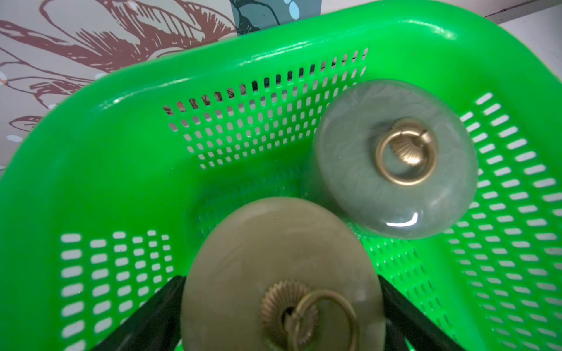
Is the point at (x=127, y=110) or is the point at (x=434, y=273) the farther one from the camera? The point at (x=434, y=273)
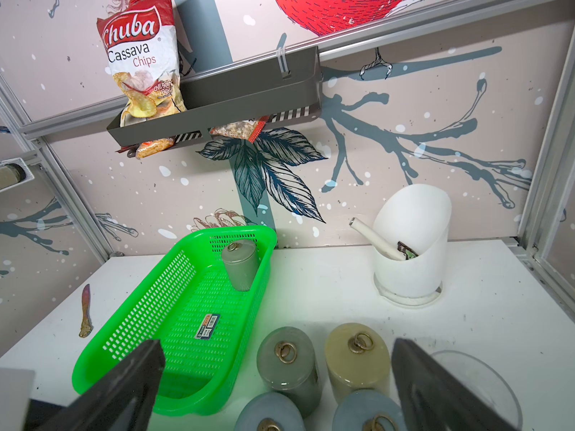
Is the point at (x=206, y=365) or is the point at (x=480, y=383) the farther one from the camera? The point at (x=206, y=365)
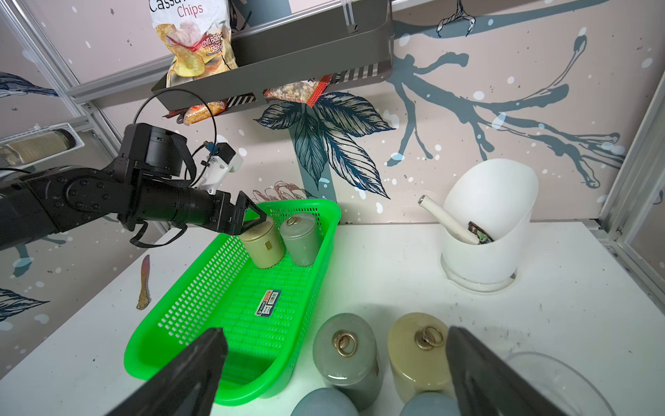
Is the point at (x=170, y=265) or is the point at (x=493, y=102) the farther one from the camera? The point at (x=170, y=265)
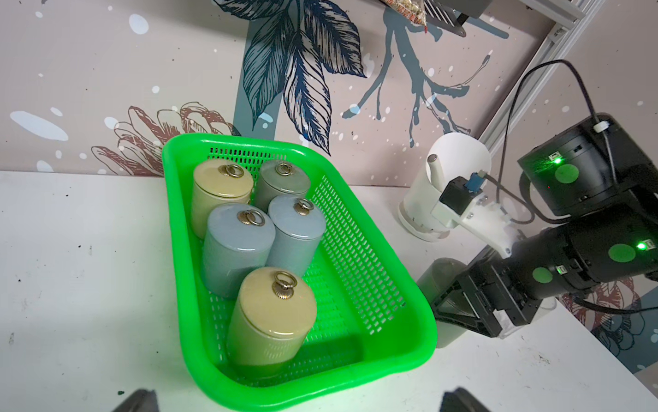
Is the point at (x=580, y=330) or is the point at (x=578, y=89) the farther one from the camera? The point at (x=578, y=89)
